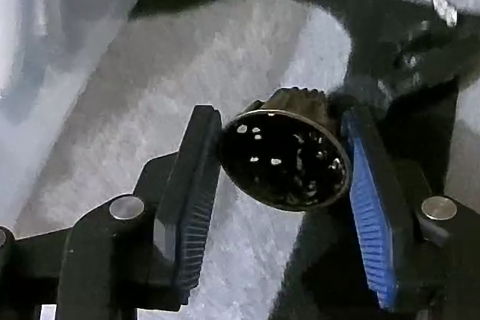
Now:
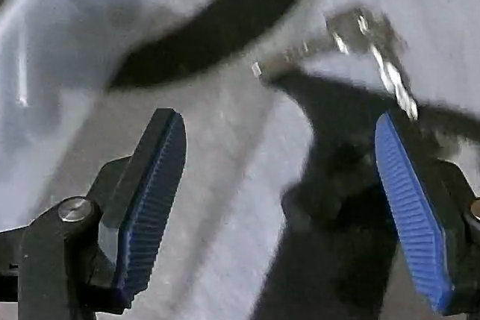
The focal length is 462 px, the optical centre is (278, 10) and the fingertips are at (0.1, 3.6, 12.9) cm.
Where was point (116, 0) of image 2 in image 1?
out of view
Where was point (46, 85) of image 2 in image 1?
[66, 17]
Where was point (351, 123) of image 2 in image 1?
[390, 29]
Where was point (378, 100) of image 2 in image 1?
[415, 7]
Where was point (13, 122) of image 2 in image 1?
[31, 57]
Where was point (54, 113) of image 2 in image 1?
[74, 44]
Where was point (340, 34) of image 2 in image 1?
out of view
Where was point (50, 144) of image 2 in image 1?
[71, 75]
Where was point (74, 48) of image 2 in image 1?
out of view
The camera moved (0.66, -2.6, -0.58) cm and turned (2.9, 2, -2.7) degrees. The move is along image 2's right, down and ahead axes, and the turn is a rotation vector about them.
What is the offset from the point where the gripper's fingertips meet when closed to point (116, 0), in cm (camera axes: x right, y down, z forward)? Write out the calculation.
Match in image 1: out of view, so can't triangulate
Estimated depth: about 18.6 cm
Right of the camera: about -6.8 cm
Down from the camera: about -0.4 cm
Offset = (right, down, depth) - fingertips = (-6.8, -0.4, 18.6) - (0.1, 3.6, 12.9) = (-6.9, -4.0, 5.7) cm
Between the fingers? no
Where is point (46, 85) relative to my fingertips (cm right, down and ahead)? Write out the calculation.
Match in image 1: (66, 17)
Lens distortion: too large to triangulate
Estimated depth: about 15.2 cm
Right of the camera: about -8.5 cm
Down from the camera: about 2.7 cm
Offset = (right, down, depth) - fingertips = (-8.5, 2.7, 15.2) - (0.1, 3.6, 12.9) = (-8.6, -0.9, 2.3) cm
Between the fingers? no
